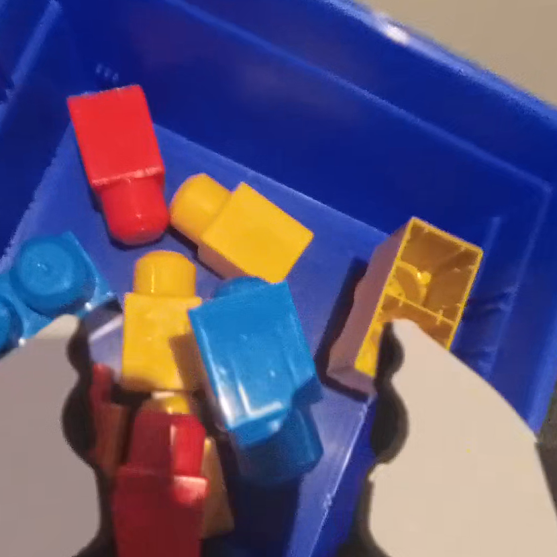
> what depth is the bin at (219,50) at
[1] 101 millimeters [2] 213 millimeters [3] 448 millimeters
2
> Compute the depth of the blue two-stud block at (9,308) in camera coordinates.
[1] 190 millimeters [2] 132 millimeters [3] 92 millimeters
1
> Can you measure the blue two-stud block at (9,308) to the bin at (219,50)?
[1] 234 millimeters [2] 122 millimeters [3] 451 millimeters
2
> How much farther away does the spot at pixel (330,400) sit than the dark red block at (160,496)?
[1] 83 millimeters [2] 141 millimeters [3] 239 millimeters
1
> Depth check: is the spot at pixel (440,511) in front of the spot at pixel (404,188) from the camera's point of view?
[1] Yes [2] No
1
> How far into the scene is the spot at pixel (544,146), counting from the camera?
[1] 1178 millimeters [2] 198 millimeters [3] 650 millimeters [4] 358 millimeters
2
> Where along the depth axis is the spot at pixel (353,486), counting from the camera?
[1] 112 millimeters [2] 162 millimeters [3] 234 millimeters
3
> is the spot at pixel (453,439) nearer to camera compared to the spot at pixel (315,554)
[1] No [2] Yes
2
